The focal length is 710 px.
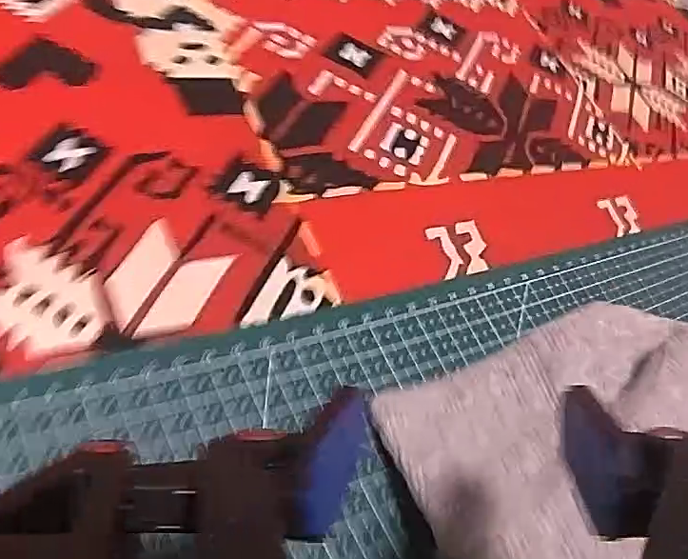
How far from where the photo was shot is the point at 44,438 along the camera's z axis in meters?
0.182

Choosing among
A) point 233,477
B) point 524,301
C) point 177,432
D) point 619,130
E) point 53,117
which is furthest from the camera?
point 619,130

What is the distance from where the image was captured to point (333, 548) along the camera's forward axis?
198 mm

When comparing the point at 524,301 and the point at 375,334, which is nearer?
the point at 375,334

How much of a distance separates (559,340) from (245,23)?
7.98 inches

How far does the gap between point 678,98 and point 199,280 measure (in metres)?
0.391

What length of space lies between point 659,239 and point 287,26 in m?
0.222

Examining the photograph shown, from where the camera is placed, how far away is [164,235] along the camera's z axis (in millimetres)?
237

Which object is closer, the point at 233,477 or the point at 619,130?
the point at 233,477

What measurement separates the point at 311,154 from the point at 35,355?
142 millimetres

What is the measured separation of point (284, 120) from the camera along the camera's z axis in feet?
0.962

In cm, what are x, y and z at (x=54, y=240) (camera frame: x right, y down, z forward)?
(-9.5, -1.1, 21.9)

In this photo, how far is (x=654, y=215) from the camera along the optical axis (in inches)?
14.33

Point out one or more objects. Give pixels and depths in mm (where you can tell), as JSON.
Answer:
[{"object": "folded grey cloth", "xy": [546, 392]}, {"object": "green cutting mat", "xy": [108, 413], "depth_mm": 194}]

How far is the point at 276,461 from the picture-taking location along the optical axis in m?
0.102

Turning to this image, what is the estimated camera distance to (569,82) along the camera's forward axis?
16.00 inches

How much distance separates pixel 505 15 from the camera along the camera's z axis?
0.424m

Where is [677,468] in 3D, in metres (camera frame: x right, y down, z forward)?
(0.044, 0.027, 0.087)
